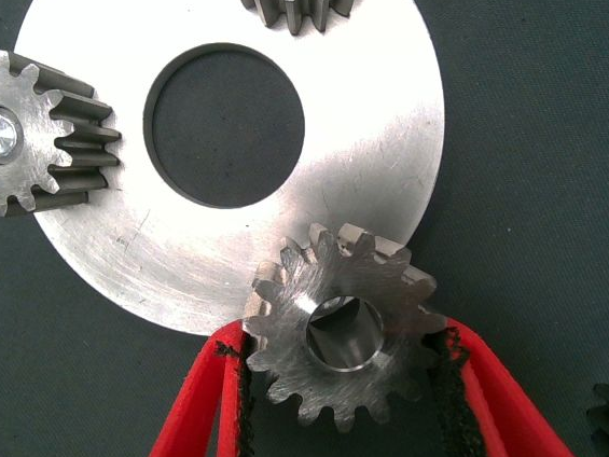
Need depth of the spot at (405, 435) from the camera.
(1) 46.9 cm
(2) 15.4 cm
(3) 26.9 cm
(2) 15.4 cm
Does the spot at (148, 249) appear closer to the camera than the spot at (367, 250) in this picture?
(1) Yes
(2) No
(2) No
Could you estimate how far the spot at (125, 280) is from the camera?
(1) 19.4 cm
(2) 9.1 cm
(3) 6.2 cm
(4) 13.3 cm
(4) 13.3 cm
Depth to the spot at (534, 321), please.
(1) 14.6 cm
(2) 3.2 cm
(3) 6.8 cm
(1) 14.6 cm
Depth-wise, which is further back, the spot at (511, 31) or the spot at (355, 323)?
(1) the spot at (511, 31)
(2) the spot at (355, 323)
(1) the spot at (511, 31)
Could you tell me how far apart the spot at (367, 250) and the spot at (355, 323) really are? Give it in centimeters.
2.1 cm
